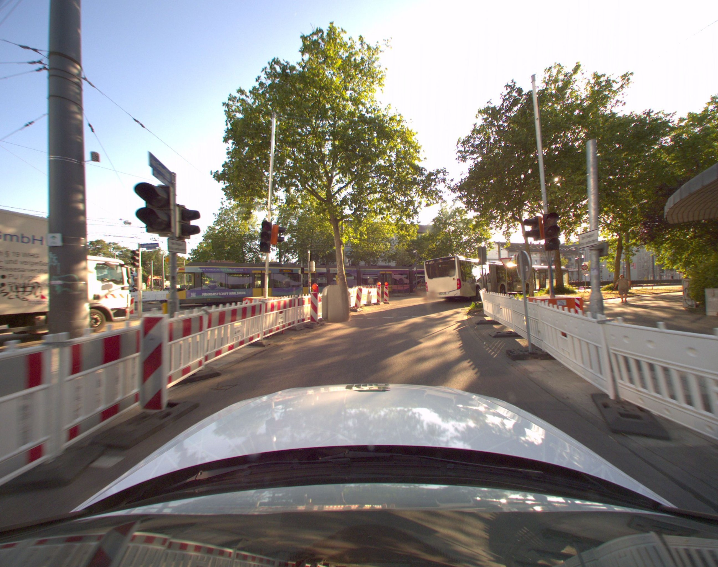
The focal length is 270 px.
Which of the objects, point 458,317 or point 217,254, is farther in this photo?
point 217,254

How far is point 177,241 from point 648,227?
54.6ft

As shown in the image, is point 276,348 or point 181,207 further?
point 276,348

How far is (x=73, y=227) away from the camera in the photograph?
6.59 meters

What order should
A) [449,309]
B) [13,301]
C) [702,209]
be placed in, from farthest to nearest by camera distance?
[449,309] > [702,209] > [13,301]

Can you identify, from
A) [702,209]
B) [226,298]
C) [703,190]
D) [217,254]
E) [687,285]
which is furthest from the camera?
[217,254]

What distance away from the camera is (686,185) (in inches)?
228

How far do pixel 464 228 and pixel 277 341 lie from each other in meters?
50.8

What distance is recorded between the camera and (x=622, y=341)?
302 centimetres

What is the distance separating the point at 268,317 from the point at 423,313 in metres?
7.99

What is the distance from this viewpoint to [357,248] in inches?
1833

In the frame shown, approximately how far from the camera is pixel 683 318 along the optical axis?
817 cm

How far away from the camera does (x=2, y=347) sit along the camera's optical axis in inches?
270

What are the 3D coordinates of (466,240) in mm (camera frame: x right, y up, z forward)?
(19971, 8030, 52236)

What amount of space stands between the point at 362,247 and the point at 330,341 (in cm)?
4086

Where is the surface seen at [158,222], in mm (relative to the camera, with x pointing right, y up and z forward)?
(-3349, 951, 4367)

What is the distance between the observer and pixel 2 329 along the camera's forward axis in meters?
6.54

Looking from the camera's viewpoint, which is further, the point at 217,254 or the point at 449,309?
the point at 217,254

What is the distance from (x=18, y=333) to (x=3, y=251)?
2249 mm

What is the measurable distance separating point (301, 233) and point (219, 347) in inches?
1589

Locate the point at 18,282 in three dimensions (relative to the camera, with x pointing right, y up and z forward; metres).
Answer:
(-8.71, -0.02, 6.77)

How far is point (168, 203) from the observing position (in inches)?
171

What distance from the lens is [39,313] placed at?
7.71 metres
